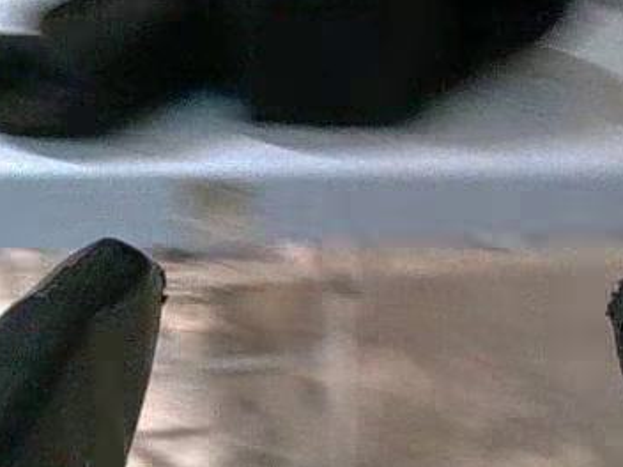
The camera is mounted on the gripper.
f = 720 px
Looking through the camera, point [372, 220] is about 36.0 cm away.
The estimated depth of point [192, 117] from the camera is 38.3 cm.
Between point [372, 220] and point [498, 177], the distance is 7.2 cm.
